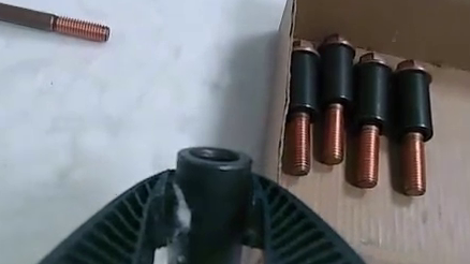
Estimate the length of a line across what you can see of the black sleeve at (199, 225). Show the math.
True size ≈ 1.8 cm
Opposite edges: (175, 223), (244, 229)
Size in pixels = √((244 − 175)² + (229 − 223)²) = 69 px
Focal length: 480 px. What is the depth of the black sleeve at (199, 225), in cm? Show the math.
Distance from the camera = focal length × true size / size in pixels = 480 × 1.8 / 69 = 12.5 cm
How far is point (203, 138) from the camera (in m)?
0.233
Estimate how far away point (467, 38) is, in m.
0.262
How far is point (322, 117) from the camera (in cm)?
24.2
